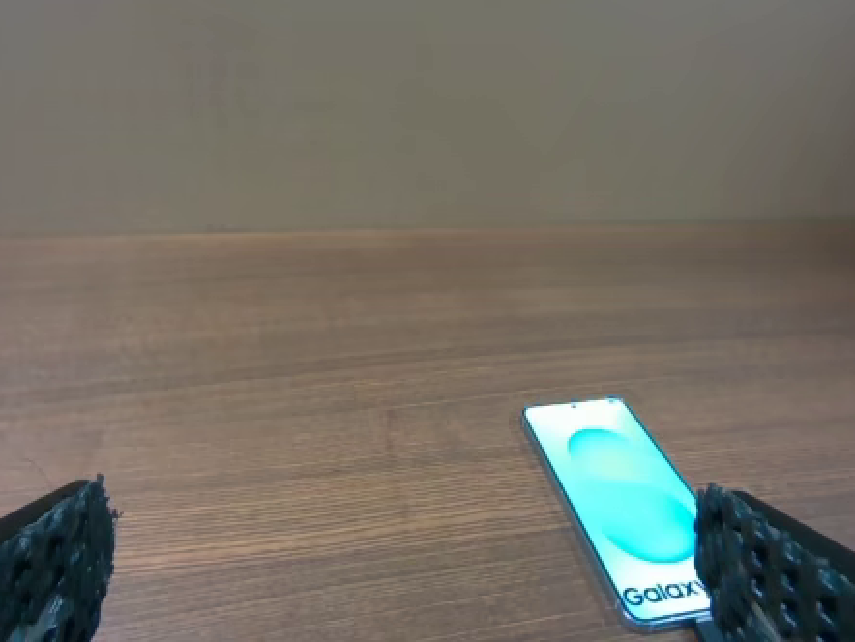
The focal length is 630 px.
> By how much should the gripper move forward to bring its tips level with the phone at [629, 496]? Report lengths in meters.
0.178
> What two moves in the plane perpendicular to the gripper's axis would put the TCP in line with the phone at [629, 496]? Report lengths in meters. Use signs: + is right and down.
0.112, 0.166
